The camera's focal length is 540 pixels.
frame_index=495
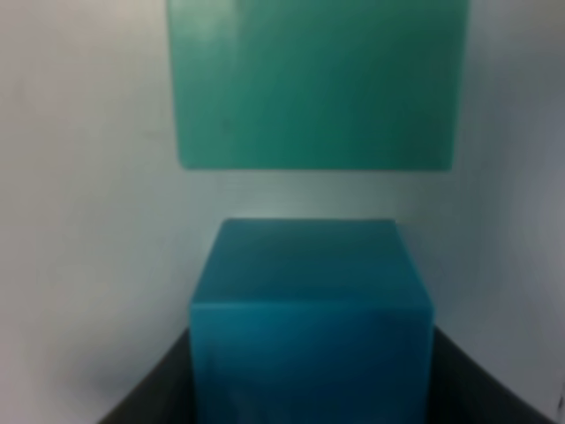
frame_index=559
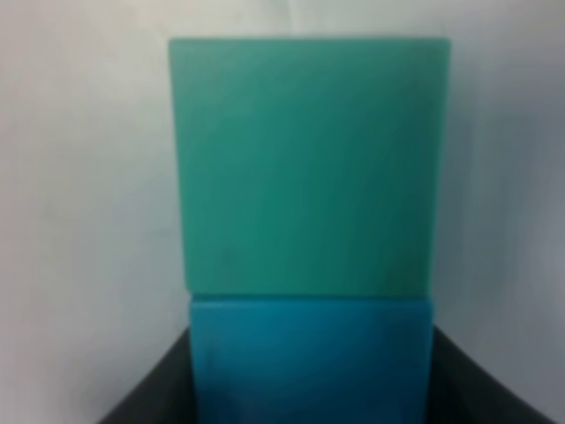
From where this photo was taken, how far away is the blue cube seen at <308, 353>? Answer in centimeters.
10.2
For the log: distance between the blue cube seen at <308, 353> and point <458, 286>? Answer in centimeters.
4.4
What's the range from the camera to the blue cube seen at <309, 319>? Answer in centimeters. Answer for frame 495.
9.6
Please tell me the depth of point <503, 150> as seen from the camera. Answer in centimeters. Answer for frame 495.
11.3
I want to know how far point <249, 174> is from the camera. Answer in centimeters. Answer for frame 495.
11.3
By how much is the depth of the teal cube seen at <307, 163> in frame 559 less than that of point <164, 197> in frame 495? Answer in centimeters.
2.2
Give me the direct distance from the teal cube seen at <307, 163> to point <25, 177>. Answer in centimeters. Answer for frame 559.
6.4
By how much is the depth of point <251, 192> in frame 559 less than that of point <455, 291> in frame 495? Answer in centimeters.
3.3
